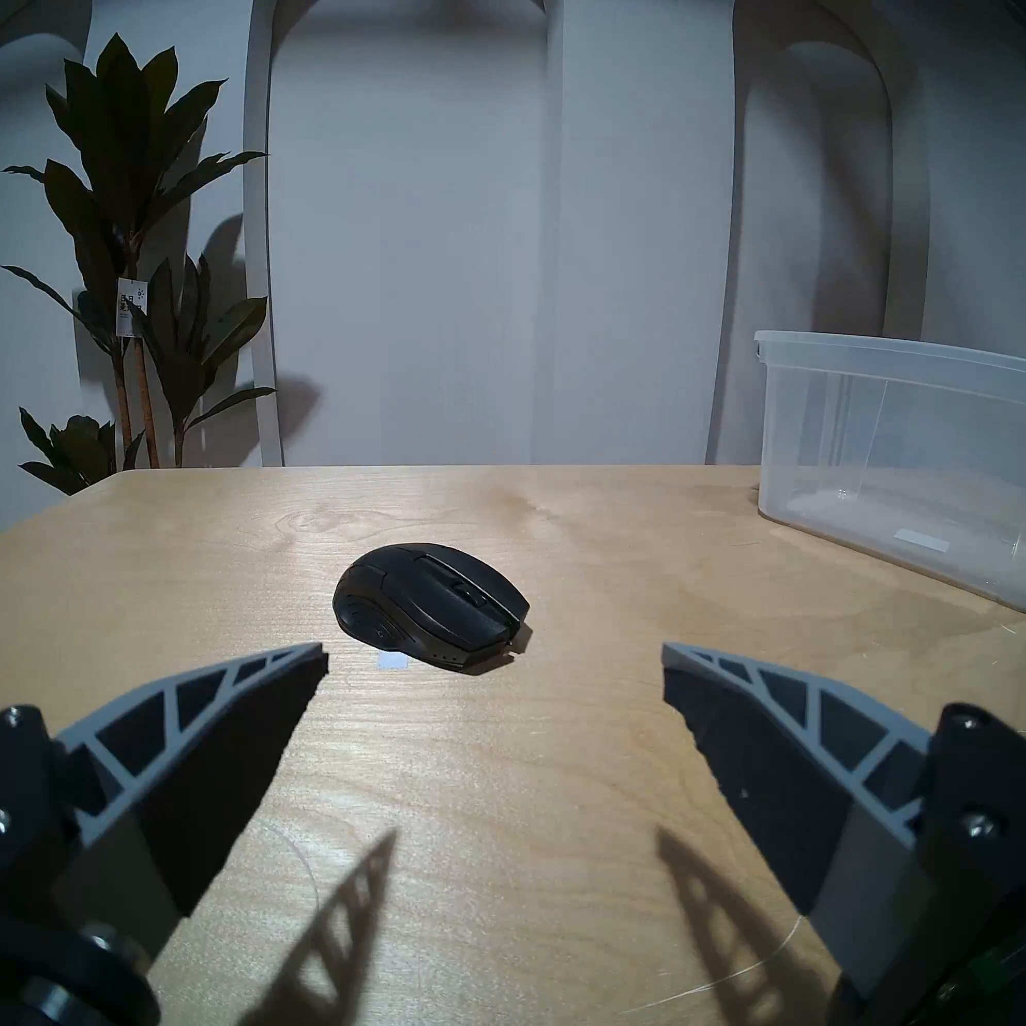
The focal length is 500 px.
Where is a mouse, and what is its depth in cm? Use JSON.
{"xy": [432, 607], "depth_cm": 23.5}
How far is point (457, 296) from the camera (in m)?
1.443
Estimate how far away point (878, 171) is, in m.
1.472
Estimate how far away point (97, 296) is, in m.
0.930
